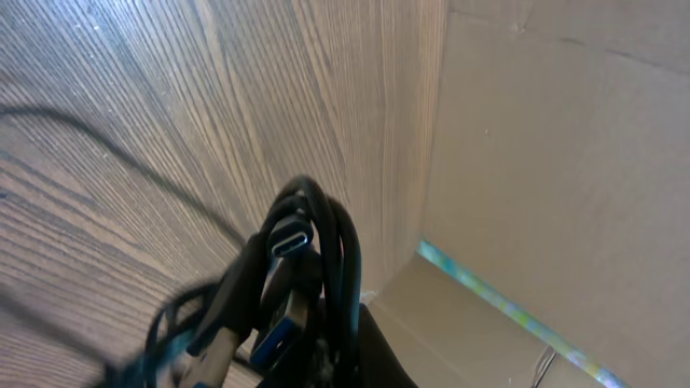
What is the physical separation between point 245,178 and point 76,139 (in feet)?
0.569

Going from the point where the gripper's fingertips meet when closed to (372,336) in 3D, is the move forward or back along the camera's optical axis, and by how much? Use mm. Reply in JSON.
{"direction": "back", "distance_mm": 24}

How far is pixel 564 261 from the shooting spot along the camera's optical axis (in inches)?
27.40

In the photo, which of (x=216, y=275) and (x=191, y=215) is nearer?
(x=191, y=215)

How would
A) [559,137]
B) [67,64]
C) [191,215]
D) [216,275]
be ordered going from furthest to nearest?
[559,137] → [216,275] → [191,215] → [67,64]

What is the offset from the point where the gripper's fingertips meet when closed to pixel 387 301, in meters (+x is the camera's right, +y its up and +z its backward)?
(0.121, -0.276, -0.920)

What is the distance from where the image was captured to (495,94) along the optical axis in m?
0.581

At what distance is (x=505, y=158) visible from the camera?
647 millimetres

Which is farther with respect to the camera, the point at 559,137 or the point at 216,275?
the point at 559,137

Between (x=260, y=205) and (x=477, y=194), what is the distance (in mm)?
502

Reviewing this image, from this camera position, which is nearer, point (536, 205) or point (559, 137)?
point (559, 137)

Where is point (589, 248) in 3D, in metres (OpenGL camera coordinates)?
(0.443, -0.099, -0.632)

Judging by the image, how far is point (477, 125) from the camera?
0.645 meters

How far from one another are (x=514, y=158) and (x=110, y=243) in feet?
2.029

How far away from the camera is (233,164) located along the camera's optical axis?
1.269 feet

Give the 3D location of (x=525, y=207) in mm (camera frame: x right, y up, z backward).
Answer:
(351, -26, -682)

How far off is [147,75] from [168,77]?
17 mm

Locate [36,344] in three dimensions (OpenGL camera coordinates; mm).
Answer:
(-289, -140, -323)

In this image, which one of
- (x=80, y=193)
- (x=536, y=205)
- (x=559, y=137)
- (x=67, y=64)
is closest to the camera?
(x=67, y=64)

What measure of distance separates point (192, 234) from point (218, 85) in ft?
0.561

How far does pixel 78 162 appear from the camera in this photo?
27.2cm

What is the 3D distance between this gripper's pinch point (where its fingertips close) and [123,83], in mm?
270

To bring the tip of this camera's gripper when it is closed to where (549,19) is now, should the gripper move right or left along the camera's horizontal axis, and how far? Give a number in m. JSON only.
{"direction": "right", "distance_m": 0.269}

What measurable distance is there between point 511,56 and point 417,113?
0.580ft

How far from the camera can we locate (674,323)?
1.975ft

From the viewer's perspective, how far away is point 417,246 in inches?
41.99

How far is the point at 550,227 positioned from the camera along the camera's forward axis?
67.0 cm
